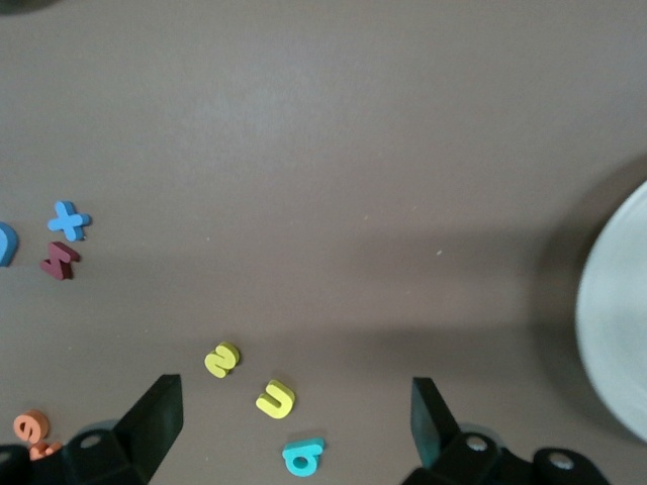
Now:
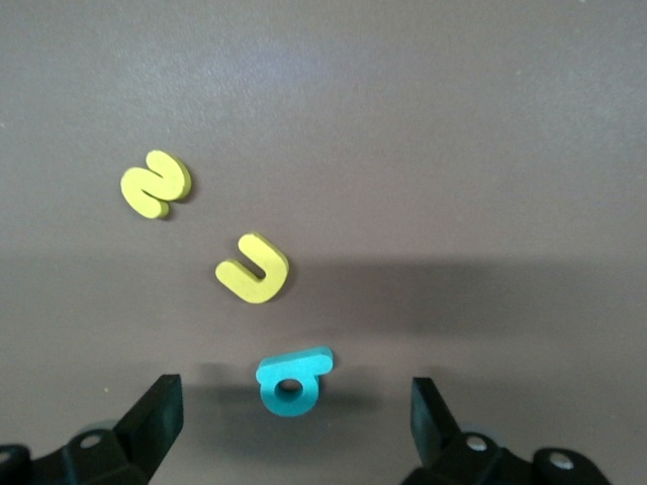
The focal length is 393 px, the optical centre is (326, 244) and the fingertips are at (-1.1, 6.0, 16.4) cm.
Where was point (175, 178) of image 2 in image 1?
[231, 358]
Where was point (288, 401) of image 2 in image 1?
[301, 468]
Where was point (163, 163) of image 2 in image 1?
[224, 351]
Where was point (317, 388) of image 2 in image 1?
[316, 462]
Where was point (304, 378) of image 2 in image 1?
[308, 456]
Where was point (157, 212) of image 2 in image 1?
[223, 375]
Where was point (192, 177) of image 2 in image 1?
[239, 353]
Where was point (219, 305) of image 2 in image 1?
[258, 420]
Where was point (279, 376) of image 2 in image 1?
[294, 455]
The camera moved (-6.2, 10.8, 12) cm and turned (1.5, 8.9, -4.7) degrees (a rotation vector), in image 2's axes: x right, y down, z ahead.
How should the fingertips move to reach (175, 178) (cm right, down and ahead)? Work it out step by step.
Match in image 1: (231, 358)
Lens distortion: small
Corrected for the turn = (231, 358) rotated by (-1.5, -8.9, 4.7) degrees = (152, 364)
Disparity in y = 364 - 178 = 186 px
Pixels from centre = 364 - 244 = 120 px
Depth = (focal length × move down - pixels from centre × move ahead) / disparity = (393 × 10.8 - 120 × 12) / 186 = (4244.4 - 1440) / 186 = 2804.4 / 186 = 15.1 cm
Right of the camera = (x - centre x) × depth / focal length = (175 - 326) × 15.1 / 393 = -5.8 cm
Down from the camera = (y - centre y) × depth / focal length = (178 - 244) × 15.1 / 393 = -2.5 cm
Offset = (right, down, depth) - fingertips = (-5.8, -2.5, 15.1) - (-1.1, 6.0, 16.4) = (-4.7, -8.5, -1.3) cm
Is that point where the fingertips would close? no
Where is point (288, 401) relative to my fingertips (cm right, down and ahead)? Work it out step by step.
Match in image 1: (301, 468)
Lens distortion: small
Corrected for the turn = (301, 468) rotated by (-1.5, -8.9, 4.7) degrees = (218, 483)
Disparity in y = 483 - 401 = 82 px
Pixels from centre = 483 - 244 = 239 px
Depth = (focal length × move down - pixels from centre × move ahead) / disparity = (393 × 10.8 - 239 × 12) / 82 = (4244.4 - 2868) / 82 = 1376.4 / 82 = 16.8 cm
Right of the camera = (x - centre x) × depth / focal length = (288 - 326) × 16.8 / 393 = -1.6 cm
Down from the camera = (y - centre y) × depth / focal length = (401 - 244) × 16.8 / 393 = 6.7 cm
Offset = (right, down, depth) - fingertips = (-1.6, 6.7, 16.8) - (-1.1, 6.0, 16.4) = (-0.5, 0.7, 0.4) cm
Is that point where the fingertips would close? yes
